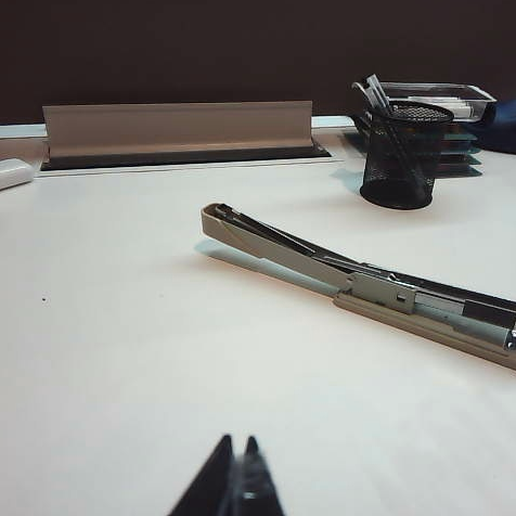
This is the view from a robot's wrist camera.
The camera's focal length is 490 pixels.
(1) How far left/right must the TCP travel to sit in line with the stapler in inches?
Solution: right 3.2
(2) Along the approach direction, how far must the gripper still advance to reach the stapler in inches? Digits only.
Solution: 9.6
